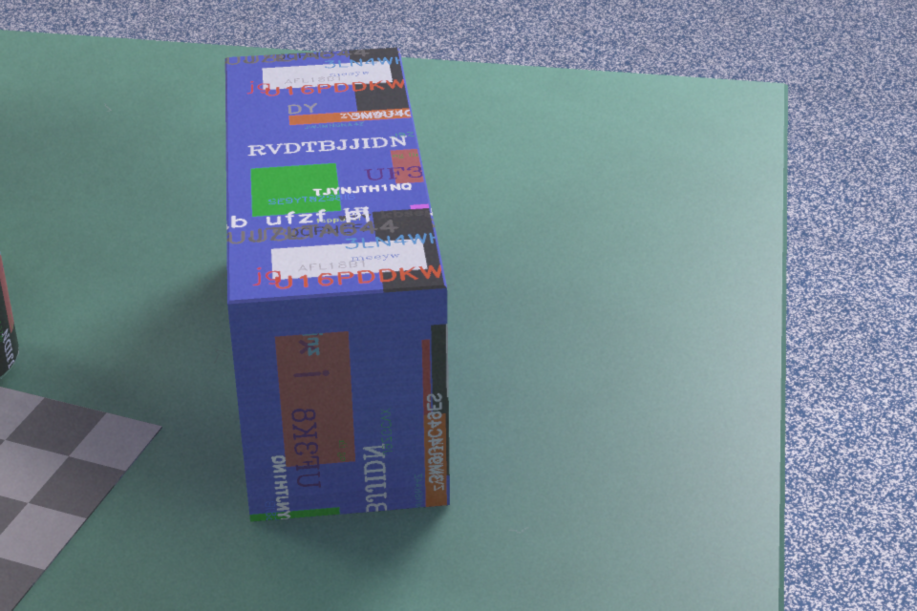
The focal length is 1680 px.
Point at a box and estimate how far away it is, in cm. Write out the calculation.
Position in the image: (333, 287)
Opposite edges: (227, 290), (443, 272)
Apparent span = sqrt((443 - 227)^2 + (290 - 272)^2) = 217 px
Physical span: about 6.8 cm
Distance from the camera = focal length * physical span / apparent span = 1680 * 6.8 / 217 = 52.6 cm
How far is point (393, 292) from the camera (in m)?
0.522
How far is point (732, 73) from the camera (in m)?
2.259
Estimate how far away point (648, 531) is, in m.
0.565
